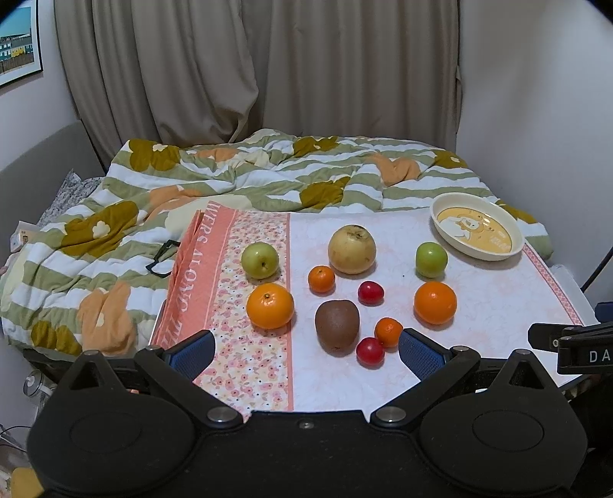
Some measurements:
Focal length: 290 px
how far apart pixel (281, 129) and pixel (418, 38)
Use m. Tell me briefly.

Estimated: 0.931 metres.

From this vantage point, how far off is pixel (529, 406)? Use m. Tell me briefly.

About 0.051 metres from the camera.

what depth is pixel (466, 166) at
Use m. Tell me briefly.

Approximately 1.138 metres.

Check which of pixel (418, 38) and pixel (485, 60) is farther from the camera. Tell me briefly.

The farther one is pixel (418, 38).

Find the real distance, not the image one, between pixel (480, 235) and pixel (529, 406). Use m. Tell me briefly.

Just about 0.503 metres.

What's the distance to pixel (480, 235) from the camera position? Use m. Tell me briefly.

0.466 metres.

